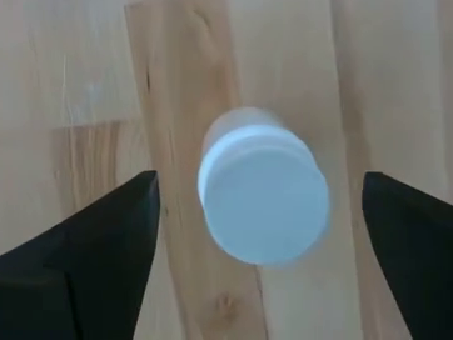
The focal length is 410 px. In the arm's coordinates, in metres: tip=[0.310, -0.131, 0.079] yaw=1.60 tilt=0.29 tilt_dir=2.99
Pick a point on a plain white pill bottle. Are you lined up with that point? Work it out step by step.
Plain white pill bottle: pixel (263, 188)
Where the gripper would land: (261, 185)
Error right in the picture ≈ 0.001 m
Error up in the picture ≈ -0.001 m
Picture right, in the arm's axes = (cos(yaw), sin(yaw)) = (cos(1.60), sin(1.60)) = (-0.029, 1.000)
Picture up, in the arm's axes = (-sin(yaw), cos(yaw)) = (-1.000, -0.029)
Move = error right · picture right + error up · picture up = 0.001 · (-0.029, 1.000) + (-0.001) · (-1.000, -0.029) = (0.001, 0.001) m
Target = tip + move = (0.310, -0.131) + (0.001, 0.001) = (0.311, -0.130) m
Distance to move = √(0.001² + 0.001²) = 0.001 m
Lined up (within 0.02 m)? 0.001 < 0.02, so yes
